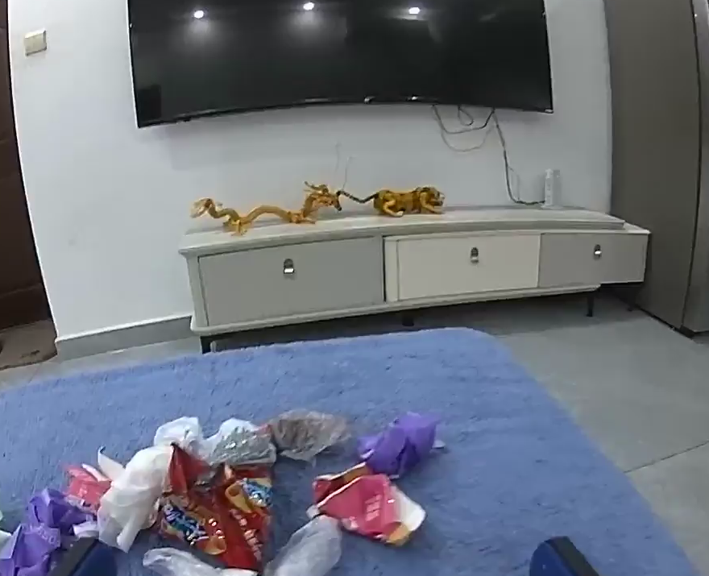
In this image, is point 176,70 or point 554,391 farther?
point 176,70

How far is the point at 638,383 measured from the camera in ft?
4.486

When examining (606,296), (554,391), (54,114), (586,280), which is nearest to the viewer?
(554,391)

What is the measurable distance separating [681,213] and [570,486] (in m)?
1.872

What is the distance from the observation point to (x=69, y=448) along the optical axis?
1.182 feet

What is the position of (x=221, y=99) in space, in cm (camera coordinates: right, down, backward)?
(-43.7, -66.5, -157.5)

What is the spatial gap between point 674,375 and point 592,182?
3.291ft

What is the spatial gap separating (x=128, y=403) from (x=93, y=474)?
15.2 cm

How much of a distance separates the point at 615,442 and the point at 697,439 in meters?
0.274

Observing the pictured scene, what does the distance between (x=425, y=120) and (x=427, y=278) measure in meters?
0.632

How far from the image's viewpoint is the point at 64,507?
0.765 ft

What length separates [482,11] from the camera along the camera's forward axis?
1.678m

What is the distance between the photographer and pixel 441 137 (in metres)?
1.856

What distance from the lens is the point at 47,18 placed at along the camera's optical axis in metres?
1.378

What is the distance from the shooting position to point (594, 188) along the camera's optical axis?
2.073 metres

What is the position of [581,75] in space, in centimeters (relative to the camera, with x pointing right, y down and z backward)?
(100.5, -100.3, -191.9)

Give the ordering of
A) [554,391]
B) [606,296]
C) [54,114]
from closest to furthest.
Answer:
[554,391]
[54,114]
[606,296]

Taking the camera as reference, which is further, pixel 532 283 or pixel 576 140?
pixel 576 140

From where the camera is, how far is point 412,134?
1.823m

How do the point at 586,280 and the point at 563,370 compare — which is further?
the point at 586,280

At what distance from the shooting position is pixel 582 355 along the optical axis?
156.2 cm

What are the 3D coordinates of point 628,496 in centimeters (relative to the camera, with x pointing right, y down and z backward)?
(18.8, 12.9, -27.5)

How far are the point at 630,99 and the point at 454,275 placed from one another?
121.7 centimetres
